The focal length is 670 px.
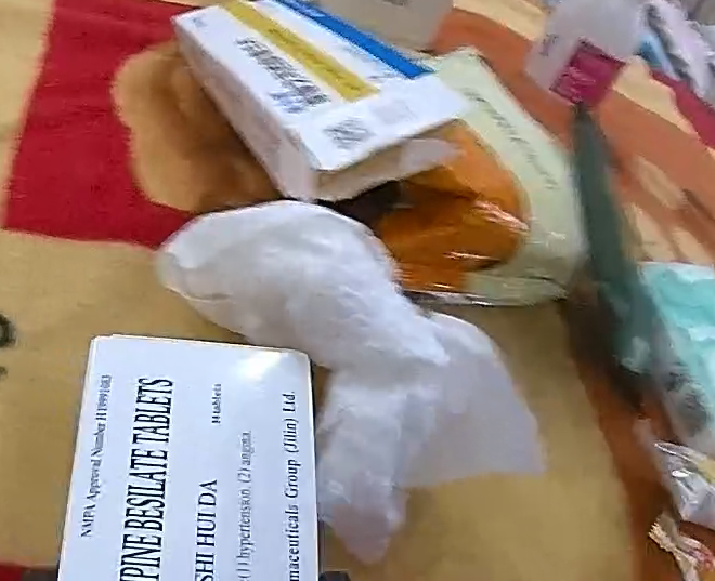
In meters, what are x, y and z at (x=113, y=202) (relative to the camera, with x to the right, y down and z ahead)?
(-0.066, -0.026, 0.175)

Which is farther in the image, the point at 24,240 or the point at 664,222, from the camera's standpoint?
the point at 664,222

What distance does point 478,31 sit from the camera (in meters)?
0.375

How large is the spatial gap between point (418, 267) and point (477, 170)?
31 mm

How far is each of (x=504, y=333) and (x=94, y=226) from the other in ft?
0.407

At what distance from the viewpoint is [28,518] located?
113 mm

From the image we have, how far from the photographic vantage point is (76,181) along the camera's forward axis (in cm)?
17.5

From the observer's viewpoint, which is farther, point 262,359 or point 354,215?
point 354,215

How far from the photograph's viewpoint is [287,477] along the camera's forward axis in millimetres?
117

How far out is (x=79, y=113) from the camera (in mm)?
194

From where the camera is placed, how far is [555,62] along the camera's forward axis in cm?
34.8

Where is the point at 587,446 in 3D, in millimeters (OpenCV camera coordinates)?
(72, 43, 192)

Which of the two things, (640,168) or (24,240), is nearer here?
(24,240)

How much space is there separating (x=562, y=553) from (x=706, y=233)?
0.812ft

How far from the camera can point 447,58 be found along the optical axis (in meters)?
0.228

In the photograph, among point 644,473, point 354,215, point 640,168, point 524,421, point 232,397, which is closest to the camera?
point 232,397

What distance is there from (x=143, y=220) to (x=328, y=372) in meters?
0.073

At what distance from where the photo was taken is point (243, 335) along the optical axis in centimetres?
14.5

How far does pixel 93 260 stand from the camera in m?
0.160

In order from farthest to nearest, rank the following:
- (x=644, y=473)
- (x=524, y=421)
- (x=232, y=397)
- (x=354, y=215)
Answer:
(x=644, y=473) → (x=354, y=215) → (x=524, y=421) → (x=232, y=397)

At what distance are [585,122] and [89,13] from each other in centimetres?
18.7

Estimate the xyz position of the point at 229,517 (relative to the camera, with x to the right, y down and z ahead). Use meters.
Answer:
(-0.022, 0.039, 0.109)

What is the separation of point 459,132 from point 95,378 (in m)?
0.118
